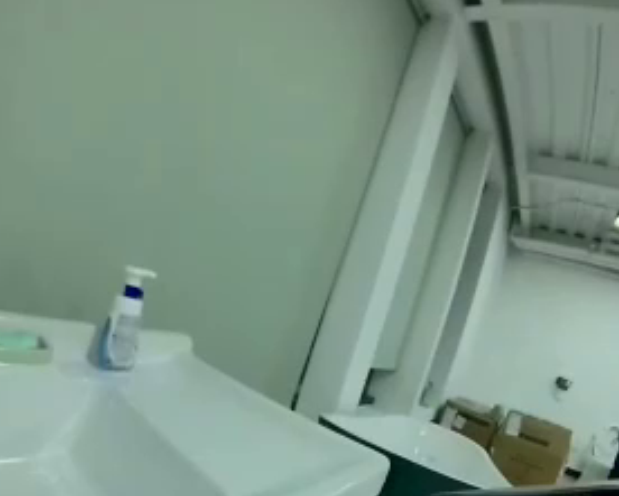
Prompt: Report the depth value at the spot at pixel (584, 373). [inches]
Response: 120.0 inches

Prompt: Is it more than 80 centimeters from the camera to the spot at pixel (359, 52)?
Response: yep

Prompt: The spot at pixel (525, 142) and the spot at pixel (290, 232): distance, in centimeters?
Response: 235.9 centimeters

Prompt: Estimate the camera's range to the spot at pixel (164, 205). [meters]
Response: 0.818 meters

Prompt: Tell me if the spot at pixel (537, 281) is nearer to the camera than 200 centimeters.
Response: nope

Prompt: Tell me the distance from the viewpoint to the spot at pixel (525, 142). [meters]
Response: 2.507 meters

